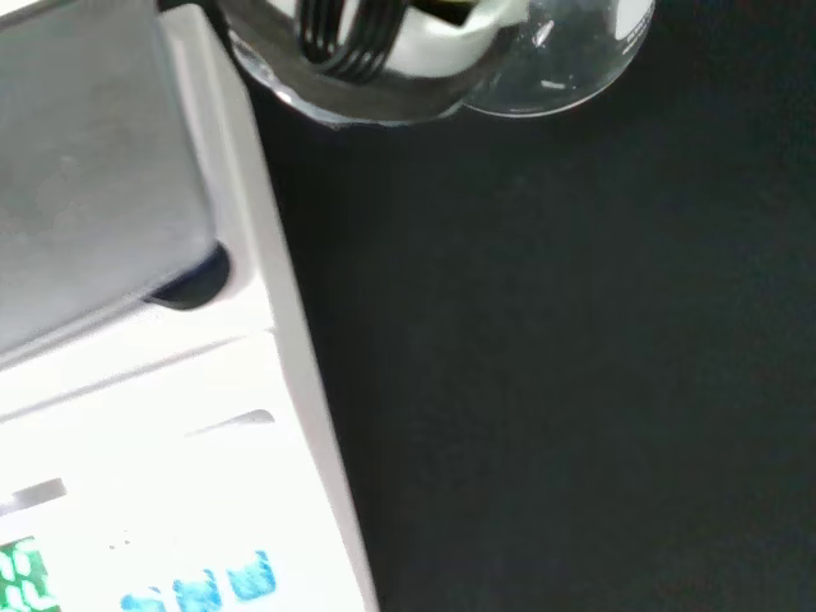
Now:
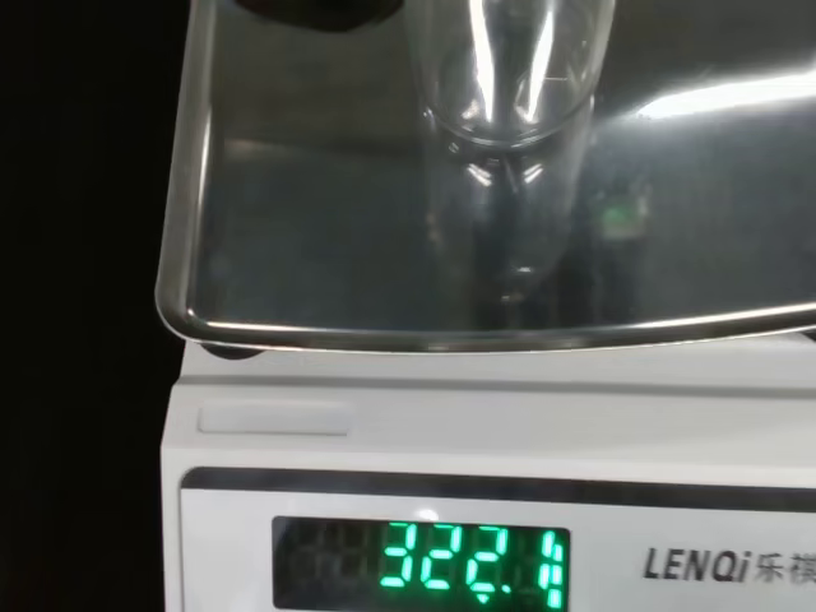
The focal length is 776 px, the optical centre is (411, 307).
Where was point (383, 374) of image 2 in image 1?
out of view
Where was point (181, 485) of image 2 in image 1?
out of view
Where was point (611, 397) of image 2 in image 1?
[40, 412]
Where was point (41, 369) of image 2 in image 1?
out of view
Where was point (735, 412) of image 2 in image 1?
[136, 388]
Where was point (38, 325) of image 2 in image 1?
out of view
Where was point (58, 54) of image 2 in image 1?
out of view
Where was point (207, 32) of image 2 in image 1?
out of view
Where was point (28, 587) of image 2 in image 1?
out of view
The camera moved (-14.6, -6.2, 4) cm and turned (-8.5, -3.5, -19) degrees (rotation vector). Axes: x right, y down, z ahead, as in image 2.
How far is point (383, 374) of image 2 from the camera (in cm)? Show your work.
In image 1: out of view, so can't triangulate
Estimated depth: about 21.1 cm
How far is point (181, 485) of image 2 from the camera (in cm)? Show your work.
In image 1: out of view, so can't triangulate
Estimated depth: about 20.8 cm
